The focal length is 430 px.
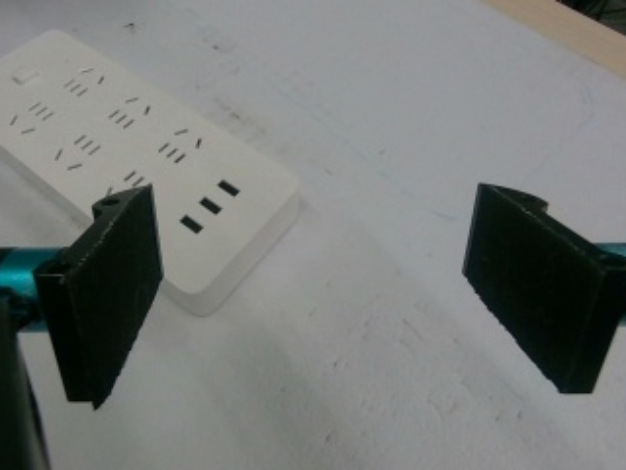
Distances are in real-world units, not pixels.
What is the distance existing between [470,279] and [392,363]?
10.3 centimetres

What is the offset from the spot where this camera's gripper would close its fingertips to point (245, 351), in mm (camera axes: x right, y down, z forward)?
(-33, 50, 92)

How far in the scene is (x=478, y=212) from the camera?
111 millimetres

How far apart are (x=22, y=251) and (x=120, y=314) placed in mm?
23

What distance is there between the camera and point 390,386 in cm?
20.3

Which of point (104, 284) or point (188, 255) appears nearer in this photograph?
point (104, 284)

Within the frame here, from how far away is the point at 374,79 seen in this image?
0.312m

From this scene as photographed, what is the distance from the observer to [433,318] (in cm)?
22.2

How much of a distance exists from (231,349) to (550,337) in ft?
0.492

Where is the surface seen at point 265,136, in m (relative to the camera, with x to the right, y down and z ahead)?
(-0.032, -0.065, 0.276)

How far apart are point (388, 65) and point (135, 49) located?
0.190 meters

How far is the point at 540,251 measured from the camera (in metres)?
0.090

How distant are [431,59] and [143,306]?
0.301 metres

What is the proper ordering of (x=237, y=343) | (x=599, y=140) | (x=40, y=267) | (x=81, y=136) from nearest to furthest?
(x=40, y=267), (x=237, y=343), (x=81, y=136), (x=599, y=140)

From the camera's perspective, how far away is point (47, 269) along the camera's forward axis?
0.228 ft

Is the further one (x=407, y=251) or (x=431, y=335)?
(x=407, y=251)

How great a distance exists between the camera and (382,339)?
21.4 cm

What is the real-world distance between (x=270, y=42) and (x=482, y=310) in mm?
243

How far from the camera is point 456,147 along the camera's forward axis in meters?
0.283

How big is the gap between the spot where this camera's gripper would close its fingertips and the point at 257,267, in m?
0.120

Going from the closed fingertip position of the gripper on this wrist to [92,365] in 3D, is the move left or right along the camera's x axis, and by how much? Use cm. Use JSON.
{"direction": "left", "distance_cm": 4.0}

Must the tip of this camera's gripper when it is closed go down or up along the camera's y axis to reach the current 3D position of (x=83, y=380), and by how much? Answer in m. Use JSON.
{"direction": "down", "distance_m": 0.020}

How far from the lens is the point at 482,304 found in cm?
22.8

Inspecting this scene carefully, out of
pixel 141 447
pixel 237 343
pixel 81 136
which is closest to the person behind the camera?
pixel 141 447

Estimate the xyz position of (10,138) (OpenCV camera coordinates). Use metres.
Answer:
(-0.170, -0.055, 0.224)

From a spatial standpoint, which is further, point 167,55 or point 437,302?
point 167,55

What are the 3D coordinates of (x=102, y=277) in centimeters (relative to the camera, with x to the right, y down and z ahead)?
(-4.1, 0.8, 7.9)
